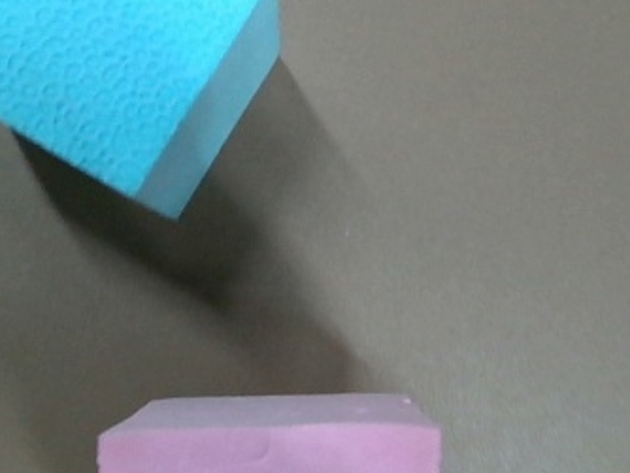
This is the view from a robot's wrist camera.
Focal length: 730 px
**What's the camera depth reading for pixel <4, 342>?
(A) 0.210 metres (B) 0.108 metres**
A

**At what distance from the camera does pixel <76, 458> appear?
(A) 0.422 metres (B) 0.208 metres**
B

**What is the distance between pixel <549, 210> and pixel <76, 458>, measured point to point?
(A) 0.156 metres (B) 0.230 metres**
A

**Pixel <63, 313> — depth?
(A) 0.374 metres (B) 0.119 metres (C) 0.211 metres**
C

